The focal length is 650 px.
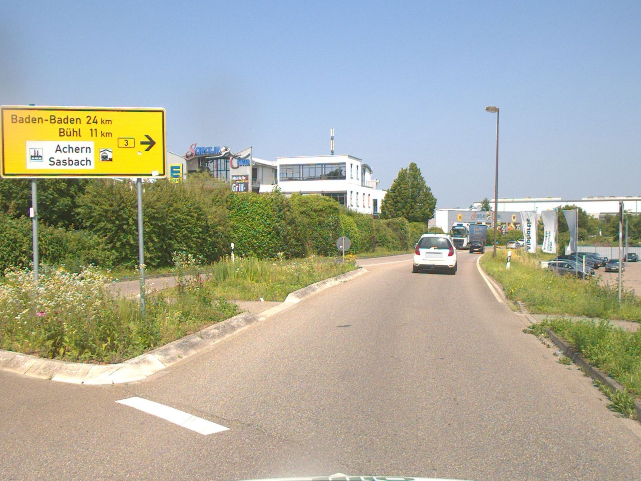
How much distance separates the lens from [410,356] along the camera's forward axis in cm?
826

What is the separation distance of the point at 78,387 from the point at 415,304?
882 centimetres

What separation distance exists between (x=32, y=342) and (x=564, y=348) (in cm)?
710

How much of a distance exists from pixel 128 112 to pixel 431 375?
331 inches

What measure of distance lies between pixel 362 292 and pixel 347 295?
2.63ft

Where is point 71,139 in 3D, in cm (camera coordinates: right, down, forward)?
(-406, -157, 1061)

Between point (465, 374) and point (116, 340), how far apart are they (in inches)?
172

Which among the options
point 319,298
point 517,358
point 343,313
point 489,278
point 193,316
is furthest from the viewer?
point 489,278

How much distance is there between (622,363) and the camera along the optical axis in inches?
268

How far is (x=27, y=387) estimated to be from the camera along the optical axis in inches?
259

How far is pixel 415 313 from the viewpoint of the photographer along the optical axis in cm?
1277

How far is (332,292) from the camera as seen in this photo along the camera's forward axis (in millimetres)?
16493

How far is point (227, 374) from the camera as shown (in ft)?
23.7

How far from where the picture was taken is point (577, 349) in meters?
8.44

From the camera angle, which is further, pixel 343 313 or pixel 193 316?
pixel 343 313

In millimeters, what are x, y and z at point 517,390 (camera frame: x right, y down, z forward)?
(1997, 1443, 6529)

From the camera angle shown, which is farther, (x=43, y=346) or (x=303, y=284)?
(x=303, y=284)

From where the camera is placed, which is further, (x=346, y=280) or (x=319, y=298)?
(x=346, y=280)

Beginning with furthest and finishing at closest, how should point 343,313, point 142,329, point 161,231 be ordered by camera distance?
point 161,231
point 343,313
point 142,329

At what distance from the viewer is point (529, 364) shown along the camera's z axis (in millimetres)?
7760

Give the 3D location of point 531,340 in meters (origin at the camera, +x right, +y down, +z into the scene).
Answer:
(3.08, 1.39, 9.41)

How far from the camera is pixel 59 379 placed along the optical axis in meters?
7.06

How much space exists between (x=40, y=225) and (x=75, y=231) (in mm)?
1803
